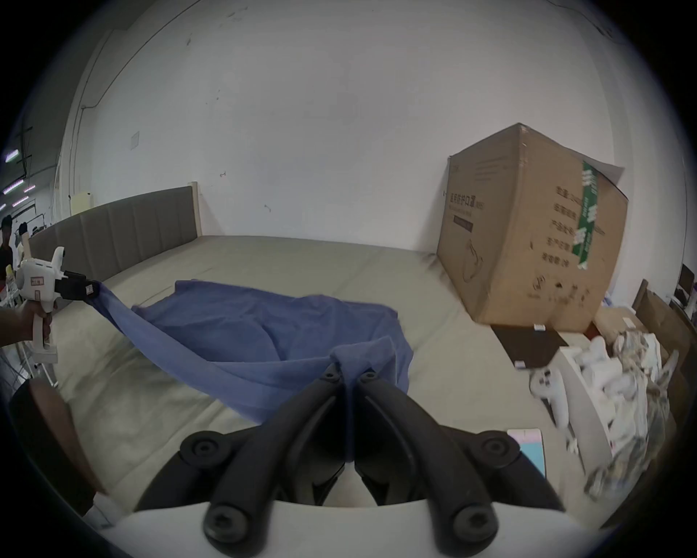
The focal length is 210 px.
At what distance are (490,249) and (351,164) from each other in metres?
0.737

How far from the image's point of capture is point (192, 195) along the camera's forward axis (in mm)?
1025

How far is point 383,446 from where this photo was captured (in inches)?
2.41

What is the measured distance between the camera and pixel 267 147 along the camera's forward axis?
2.953 ft

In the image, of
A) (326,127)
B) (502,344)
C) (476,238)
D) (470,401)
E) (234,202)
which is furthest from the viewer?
(234,202)

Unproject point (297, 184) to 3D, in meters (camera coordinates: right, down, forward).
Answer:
(-0.259, -0.484, 0.965)

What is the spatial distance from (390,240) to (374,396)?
97.8 centimetres

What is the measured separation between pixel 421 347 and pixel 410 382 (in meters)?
0.095

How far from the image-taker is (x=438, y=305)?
0.519 meters

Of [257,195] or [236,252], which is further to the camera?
[257,195]

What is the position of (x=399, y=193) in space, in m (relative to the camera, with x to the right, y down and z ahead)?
(0.244, -0.406, 0.903)

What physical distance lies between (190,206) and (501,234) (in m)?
1.561

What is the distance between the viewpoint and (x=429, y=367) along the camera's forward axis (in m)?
0.326

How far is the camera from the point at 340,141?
0.843 meters

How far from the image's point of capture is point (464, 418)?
0.227m

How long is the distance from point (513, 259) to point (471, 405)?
325 mm

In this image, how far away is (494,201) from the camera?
0.406 meters

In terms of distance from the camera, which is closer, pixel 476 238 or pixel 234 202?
pixel 476 238

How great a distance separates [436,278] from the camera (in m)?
0.690

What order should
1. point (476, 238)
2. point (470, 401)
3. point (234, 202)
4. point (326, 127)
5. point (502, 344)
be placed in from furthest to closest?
1. point (234, 202)
2. point (326, 127)
3. point (476, 238)
4. point (502, 344)
5. point (470, 401)

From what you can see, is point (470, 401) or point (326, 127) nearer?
point (470, 401)

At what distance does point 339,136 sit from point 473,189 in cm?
65.9

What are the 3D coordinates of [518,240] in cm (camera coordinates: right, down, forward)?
(37.5, -8.6, 34.7)
